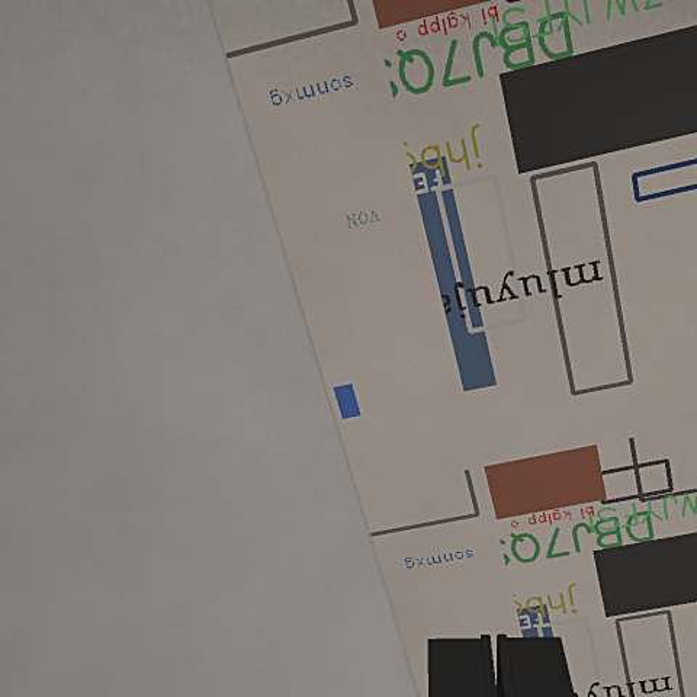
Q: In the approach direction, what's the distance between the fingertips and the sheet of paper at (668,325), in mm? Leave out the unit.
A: 82
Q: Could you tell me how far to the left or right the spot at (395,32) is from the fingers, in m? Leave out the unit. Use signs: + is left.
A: 0.02
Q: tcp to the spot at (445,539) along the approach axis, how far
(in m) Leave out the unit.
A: 0.09
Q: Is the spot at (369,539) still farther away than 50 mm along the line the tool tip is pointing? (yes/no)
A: yes
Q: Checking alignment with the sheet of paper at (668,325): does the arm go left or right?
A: right
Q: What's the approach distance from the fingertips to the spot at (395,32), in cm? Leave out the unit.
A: 8
